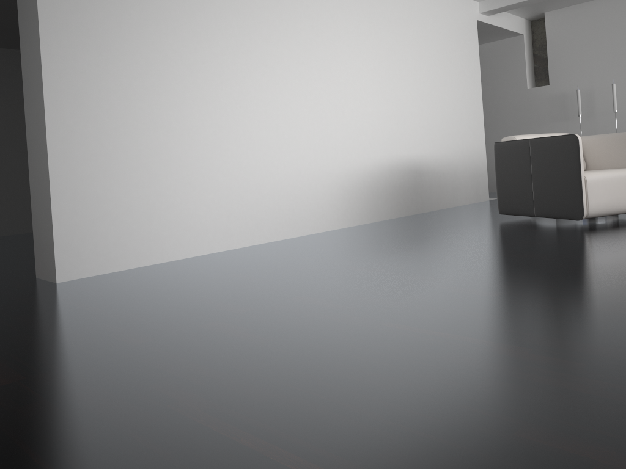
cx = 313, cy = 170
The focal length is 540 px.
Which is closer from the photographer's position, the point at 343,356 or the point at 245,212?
the point at 343,356

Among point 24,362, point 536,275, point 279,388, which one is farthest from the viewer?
point 536,275

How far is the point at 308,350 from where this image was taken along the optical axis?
160 cm

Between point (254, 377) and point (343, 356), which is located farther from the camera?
point (343, 356)

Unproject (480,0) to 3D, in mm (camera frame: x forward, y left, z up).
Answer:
(6713, -2093, 2118)

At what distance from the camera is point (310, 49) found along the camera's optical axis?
15.0ft

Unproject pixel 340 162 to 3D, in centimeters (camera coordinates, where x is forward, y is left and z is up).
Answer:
(477, -24, 6)

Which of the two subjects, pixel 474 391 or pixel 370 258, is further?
pixel 370 258

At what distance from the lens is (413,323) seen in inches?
70.4

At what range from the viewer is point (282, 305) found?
2165 millimetres

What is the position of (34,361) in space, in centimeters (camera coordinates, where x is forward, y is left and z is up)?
(168, 87, -60)

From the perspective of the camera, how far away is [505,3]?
6.55m

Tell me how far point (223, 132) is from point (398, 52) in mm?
2395

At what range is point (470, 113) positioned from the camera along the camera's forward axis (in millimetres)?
6491

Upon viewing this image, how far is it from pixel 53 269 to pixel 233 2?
2234 mm

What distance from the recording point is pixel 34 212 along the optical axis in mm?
3206

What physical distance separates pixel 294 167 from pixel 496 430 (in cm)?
340

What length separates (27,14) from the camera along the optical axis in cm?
313

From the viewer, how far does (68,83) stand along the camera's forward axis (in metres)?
3.11

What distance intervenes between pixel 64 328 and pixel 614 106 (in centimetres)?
672

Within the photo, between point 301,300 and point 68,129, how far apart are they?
180 cm

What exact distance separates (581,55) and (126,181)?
6.33 m

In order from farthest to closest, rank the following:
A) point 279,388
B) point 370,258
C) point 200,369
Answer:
point 370,258 > point 200,369 > point 279,388
